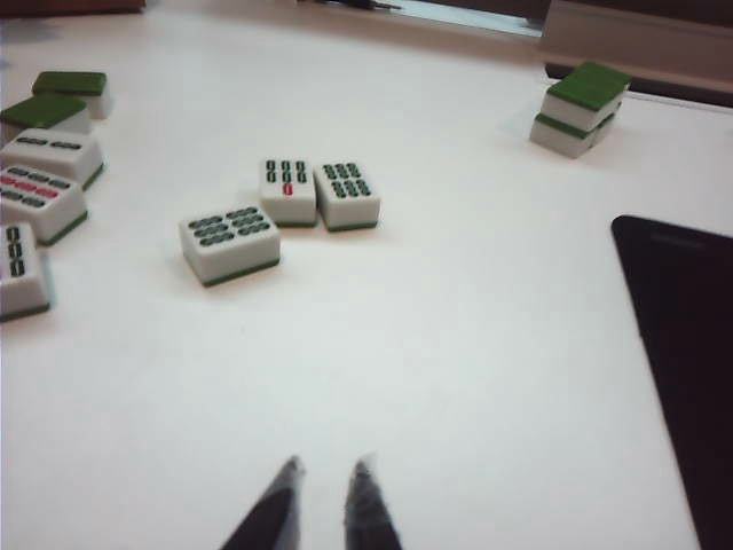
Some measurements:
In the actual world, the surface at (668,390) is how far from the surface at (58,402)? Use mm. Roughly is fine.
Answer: 269
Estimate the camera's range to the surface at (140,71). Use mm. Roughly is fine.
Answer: 454
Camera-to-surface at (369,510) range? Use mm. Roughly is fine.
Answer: 82
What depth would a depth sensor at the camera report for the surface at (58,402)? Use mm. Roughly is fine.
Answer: 208
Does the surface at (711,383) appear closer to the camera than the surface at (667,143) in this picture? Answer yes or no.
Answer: Yes.
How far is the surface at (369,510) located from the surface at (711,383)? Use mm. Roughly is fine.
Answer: 240
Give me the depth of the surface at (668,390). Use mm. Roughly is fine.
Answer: 249
